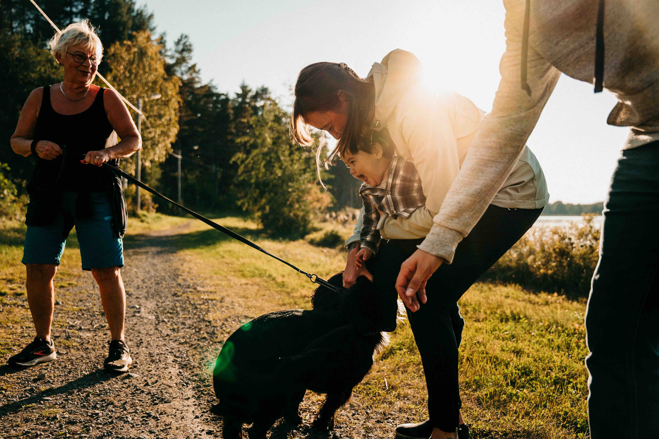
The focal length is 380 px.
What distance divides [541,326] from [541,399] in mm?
1657

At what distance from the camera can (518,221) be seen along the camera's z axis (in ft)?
4.83

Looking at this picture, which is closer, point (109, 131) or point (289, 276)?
point (109, 131)

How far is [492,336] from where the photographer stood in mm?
3312

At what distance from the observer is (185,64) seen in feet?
114

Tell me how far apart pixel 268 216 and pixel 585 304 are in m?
11.0

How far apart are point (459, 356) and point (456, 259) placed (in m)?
1.68

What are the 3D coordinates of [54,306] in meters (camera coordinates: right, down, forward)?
(-2.76, 0.87, 3.85)

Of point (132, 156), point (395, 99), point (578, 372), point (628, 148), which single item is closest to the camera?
point (628, 148)

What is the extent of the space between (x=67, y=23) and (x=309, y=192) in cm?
2192

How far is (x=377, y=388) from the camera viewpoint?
7.93 ft

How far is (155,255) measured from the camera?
795cm

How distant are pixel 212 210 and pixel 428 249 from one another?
33.2 metres

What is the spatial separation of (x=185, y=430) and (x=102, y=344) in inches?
59.1

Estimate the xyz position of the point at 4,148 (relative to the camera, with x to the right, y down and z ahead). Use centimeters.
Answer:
(-1331, -289, 1570)

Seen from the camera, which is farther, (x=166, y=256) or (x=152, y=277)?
(x=166, y=256)

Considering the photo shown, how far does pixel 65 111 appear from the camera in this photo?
245 centimetres

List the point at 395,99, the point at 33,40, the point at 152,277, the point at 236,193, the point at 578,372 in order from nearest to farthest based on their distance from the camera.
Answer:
the point at 395,99 → the point at 578,372 → the point at 152,277 → the point at 33,40 → the point at 236,193

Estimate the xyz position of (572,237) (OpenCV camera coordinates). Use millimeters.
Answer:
(4242, 306, 6688)

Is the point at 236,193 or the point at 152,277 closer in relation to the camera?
the point at 152,277

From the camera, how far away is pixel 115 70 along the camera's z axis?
1614 centimetres

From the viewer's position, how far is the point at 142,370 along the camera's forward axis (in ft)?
8.29

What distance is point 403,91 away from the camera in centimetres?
150
